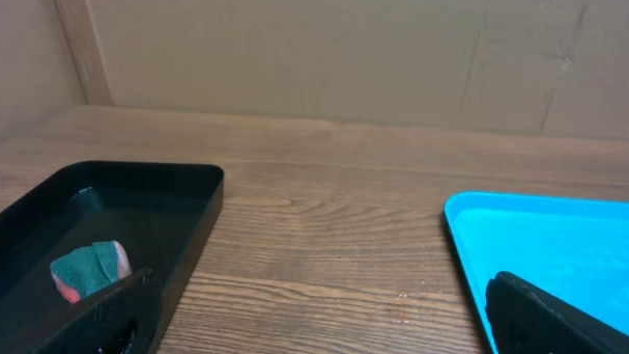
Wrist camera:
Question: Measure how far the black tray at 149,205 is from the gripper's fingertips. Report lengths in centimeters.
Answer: 35.2cm

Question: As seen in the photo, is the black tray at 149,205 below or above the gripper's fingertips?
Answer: above

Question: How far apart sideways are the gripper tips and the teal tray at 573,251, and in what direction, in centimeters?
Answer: 25.1cm to the right

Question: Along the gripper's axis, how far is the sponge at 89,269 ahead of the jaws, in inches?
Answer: 5.2in

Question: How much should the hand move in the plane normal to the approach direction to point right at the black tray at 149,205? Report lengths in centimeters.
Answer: 20.1cm to the left, then 13.5cm down

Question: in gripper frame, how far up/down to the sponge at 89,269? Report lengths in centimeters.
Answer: 11.7cm down

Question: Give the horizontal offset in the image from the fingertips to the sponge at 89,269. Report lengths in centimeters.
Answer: 18.7cm to the left

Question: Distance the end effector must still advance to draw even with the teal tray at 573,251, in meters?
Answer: 0.196m

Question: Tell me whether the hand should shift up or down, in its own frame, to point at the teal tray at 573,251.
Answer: down

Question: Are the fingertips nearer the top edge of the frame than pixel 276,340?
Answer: yes

